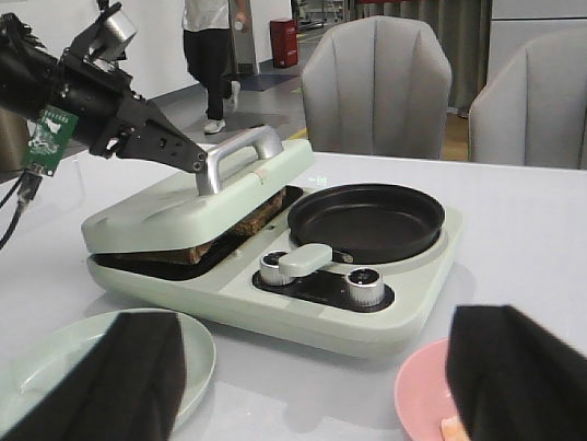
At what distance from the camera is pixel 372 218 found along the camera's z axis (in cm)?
60.8

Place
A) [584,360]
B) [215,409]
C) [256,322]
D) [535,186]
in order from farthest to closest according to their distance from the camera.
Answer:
[535,186] → [256,322] → [215,409] → [584,360]

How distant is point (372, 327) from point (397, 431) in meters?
0.076

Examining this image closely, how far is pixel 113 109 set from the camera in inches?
17.28

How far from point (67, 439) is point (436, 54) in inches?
69.12

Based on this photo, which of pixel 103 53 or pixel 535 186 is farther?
pixel 535 186

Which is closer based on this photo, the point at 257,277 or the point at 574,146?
the point at 257,277

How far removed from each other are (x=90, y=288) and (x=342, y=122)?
1.342 m

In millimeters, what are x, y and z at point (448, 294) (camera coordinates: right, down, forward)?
(160, 76, 556)

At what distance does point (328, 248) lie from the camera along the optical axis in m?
0.471

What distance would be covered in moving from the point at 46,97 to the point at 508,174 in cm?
67.8

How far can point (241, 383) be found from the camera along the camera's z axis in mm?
462

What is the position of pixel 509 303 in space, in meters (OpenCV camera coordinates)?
(0.214, 0.082, 0.536)

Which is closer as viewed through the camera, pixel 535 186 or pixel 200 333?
pixel 200 333

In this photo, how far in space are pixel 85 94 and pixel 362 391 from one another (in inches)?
12.78

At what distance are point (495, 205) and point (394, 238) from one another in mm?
259

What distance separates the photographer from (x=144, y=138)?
1.501 feet

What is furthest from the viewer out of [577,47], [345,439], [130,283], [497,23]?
[497,23]

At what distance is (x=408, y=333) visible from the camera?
42.8 centimetres

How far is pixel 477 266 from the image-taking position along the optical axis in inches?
23.73

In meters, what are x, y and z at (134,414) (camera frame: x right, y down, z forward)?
(-0.023, 0.028, 0.080)

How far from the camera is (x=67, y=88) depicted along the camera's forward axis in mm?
420

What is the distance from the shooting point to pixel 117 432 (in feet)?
0.248
